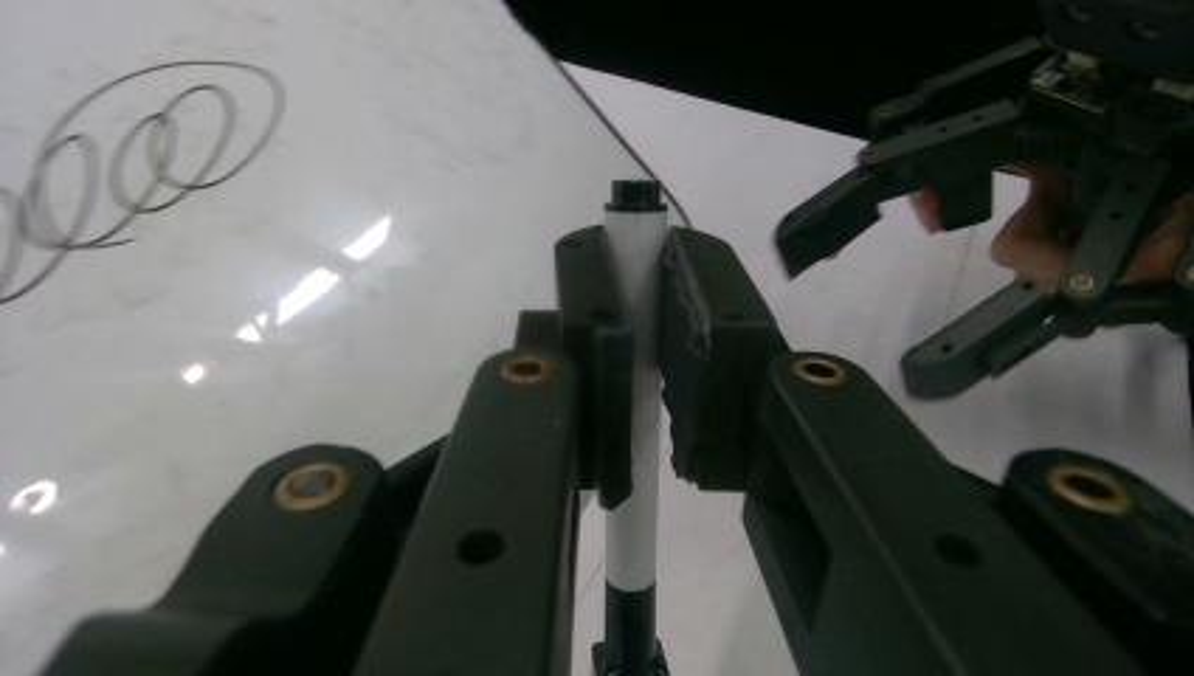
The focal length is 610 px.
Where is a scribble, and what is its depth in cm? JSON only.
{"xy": [38, 232], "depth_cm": 16.2}
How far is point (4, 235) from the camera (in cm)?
15.9
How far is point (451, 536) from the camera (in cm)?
5.4
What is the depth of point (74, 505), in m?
0.15
